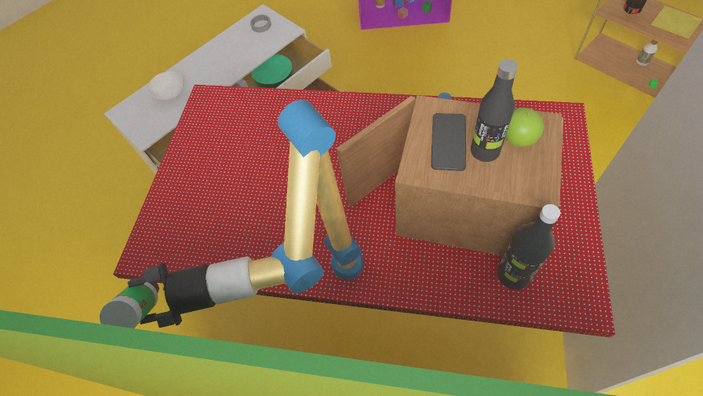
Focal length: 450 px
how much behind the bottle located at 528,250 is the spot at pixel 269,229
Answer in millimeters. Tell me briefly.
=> Roughly 299mm farther from the camera.
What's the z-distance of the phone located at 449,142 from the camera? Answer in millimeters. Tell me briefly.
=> Roughly 944mm.
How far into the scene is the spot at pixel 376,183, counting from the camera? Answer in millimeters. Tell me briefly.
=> 1183mm or so.
